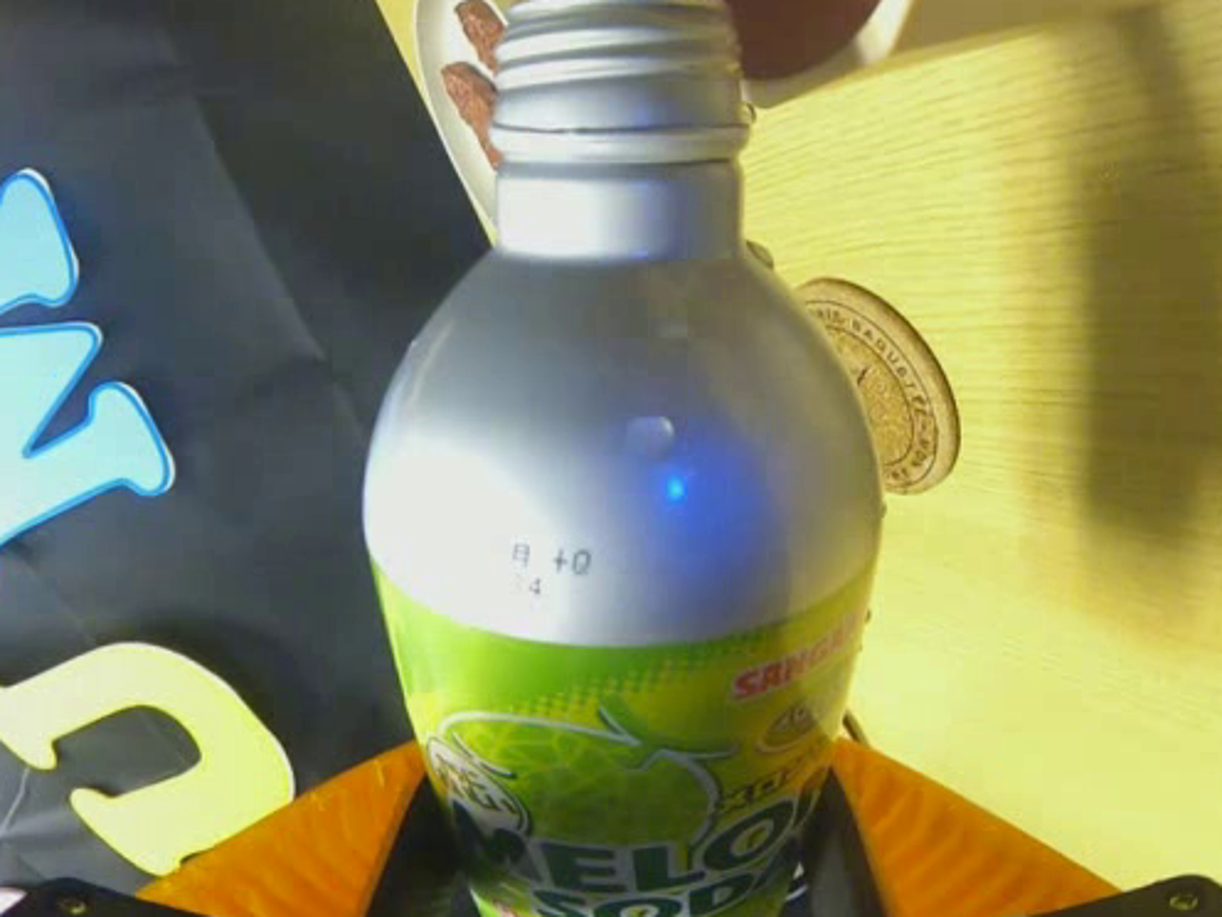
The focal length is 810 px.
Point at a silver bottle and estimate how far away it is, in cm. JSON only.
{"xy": [622, 447], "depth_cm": 7.4}
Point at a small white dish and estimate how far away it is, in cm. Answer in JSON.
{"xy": [457, 65], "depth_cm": 46.9}
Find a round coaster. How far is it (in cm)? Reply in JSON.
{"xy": [888, 375], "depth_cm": 30.7}
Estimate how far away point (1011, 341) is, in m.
0.242
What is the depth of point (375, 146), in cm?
64.0
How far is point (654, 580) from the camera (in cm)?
7.5
